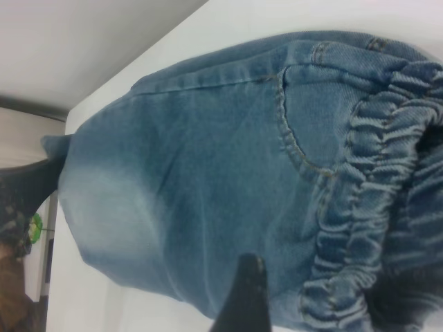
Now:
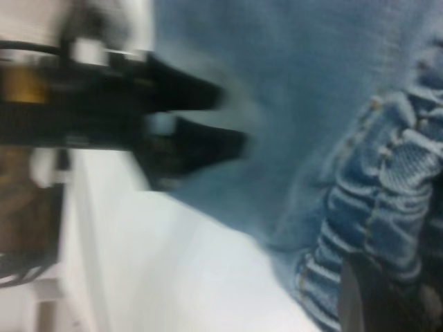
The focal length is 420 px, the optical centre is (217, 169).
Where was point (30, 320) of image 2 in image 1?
out of view
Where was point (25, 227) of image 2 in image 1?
out of view
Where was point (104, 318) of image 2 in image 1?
out of view
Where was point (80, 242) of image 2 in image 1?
out of view
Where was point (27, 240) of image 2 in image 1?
out of view
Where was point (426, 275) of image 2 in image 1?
on the gripper
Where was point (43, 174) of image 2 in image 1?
[31, 290]
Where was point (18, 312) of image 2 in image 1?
out of view
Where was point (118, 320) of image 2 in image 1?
out of view
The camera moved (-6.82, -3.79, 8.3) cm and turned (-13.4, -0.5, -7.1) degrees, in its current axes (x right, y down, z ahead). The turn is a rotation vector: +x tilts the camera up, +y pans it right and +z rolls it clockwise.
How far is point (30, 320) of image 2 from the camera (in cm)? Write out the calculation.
Match in image 1: out of view, so can't triangulate
Estimated depth: about 305.5 cm
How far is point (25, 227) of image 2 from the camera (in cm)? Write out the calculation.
Match in image 1: out of view, so can't triangulate
Estimated depth: about 186.8 cm
